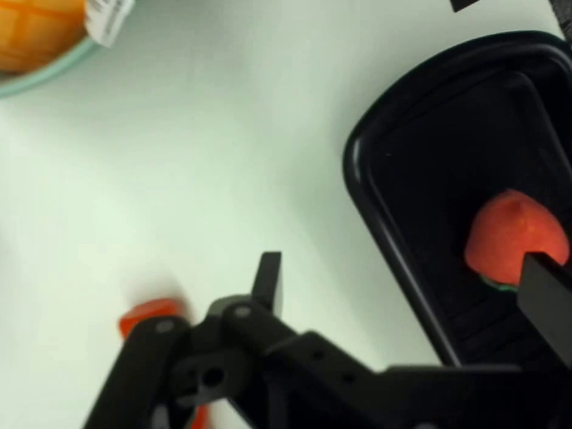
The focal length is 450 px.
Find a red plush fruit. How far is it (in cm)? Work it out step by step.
Location: (515, 230)
Endpoints: (466, 262), (554, 217)
Apparent size = sqrt((554 - 466)^2 + (262 - 217)^2) = 99 px
Real size ≈ 5.5 cm
Depth = focal length * real size / apparent size = 450 * 5.5 / 99 = 25.0 cm
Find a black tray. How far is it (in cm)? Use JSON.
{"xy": [485, 125], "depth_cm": 27.3}
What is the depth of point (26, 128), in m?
0.253
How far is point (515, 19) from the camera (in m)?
0.276
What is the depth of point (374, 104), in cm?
25.0
